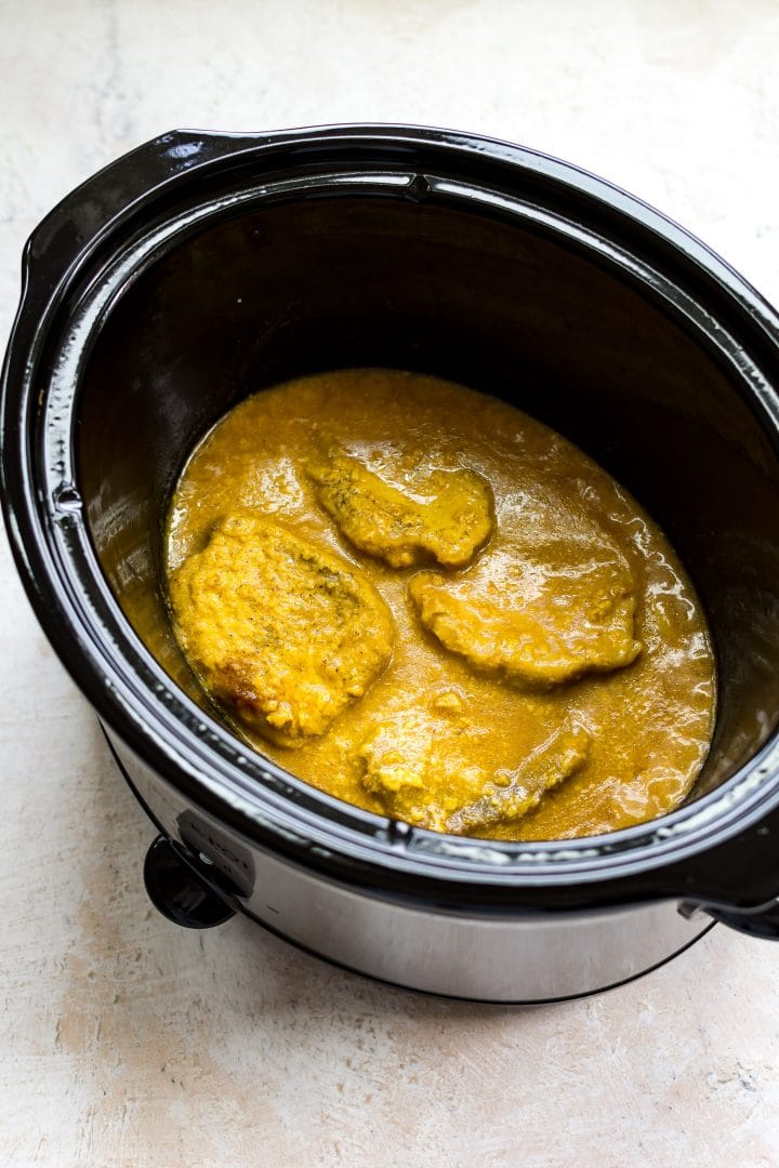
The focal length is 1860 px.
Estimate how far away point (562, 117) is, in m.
1.145
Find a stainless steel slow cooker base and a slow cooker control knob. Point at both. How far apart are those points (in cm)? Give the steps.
Stainless steel slow cooker base: at (424, 934), depth ~ 79.6 cm
Slow cooker control knob: at (182, 888), depth ~ 89.7 cm
Gap across the image ~ 11.5 cm
Depth gap = 89.7 - 79.6 = 10.1 cm
Distance = sqrt(gap across the image**2 + depth gap**2) = sqrt(11.5**2 + 10.1**2) = 15.3 cm
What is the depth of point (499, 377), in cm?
102.3
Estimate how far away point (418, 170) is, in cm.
92.3
